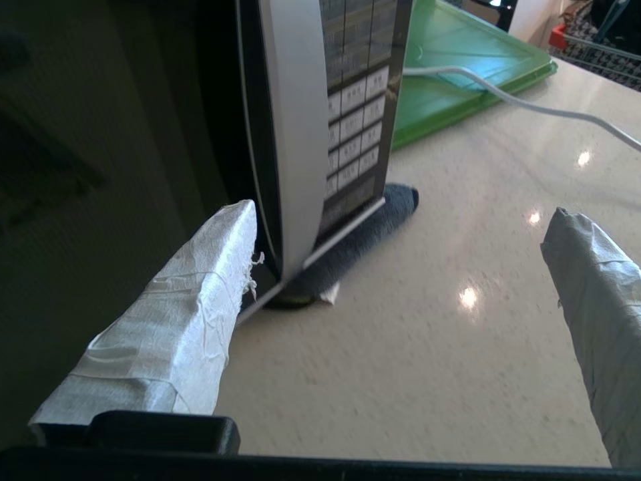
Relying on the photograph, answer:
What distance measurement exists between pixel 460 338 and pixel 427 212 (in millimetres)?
133

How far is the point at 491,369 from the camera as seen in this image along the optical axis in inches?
11.62

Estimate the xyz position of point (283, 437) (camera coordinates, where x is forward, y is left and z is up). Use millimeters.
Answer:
(267, 22, -122)

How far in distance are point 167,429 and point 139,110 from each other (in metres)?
0.137

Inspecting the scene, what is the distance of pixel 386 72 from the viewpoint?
254 millimetres

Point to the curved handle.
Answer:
(296, 133)

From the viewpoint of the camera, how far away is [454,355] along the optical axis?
0.302 m

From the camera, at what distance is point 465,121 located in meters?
0.498

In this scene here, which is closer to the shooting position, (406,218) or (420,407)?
(420,407)

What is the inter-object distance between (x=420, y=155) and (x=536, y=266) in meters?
0.172

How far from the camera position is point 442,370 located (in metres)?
0.295

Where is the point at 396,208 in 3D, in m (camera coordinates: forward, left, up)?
(0.383, -0.070, 0.030)

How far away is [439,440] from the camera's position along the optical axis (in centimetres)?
26.4

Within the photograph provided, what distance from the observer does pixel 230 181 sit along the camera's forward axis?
22.0cm

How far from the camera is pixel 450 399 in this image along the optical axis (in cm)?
28.1

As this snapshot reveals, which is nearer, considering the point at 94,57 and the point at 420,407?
the point at 94,57

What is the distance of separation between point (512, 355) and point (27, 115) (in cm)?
31.0

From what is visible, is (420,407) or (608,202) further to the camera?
(608,202)
